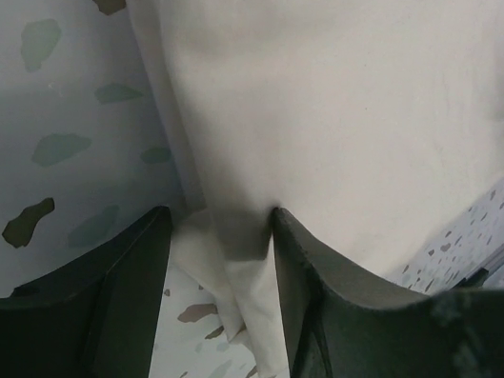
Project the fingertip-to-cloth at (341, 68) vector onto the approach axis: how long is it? 4.3 cm from the fingertips.
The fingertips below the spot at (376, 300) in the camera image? No.
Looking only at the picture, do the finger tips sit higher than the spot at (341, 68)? No.
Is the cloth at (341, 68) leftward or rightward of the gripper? Right, judging by the image.
